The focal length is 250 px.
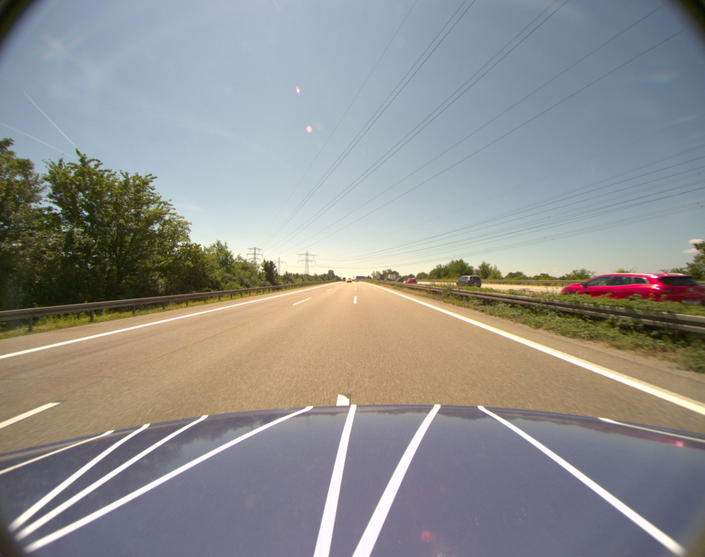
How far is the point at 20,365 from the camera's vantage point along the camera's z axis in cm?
533

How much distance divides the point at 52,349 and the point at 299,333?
636 cm

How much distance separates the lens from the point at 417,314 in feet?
34.6

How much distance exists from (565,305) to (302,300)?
16.1 m

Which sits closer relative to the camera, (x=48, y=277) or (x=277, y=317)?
(x=277, y=317)

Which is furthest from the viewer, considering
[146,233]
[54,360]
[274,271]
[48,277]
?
[274,271]

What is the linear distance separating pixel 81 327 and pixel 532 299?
55.5ft

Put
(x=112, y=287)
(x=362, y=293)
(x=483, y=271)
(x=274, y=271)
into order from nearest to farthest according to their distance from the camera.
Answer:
(x=112, y=287)
(x=362, y=293)
(x=274, y=271)
(x=483, y=271)

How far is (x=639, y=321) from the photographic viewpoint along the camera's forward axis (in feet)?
17.5

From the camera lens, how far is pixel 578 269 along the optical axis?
104ft

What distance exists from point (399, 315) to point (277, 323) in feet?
16.4

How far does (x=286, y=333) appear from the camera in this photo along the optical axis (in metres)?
7.70

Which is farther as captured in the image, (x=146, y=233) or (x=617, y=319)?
(x=146, y=233)

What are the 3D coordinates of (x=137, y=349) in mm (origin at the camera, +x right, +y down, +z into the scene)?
(-5545, 1760, 6351)

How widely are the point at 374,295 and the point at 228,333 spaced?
15.5 metres

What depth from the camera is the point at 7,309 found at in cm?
1063

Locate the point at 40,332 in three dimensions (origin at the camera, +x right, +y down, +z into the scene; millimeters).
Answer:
(-11522, 1875, 9089)

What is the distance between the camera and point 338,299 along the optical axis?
19.0 m

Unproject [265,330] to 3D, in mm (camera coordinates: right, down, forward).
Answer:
(-2979, 1654, 8290)

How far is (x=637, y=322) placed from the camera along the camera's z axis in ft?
17.9

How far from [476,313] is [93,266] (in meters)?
21.7

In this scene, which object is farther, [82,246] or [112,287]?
[112,287]

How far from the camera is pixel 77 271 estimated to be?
13632 millimetres
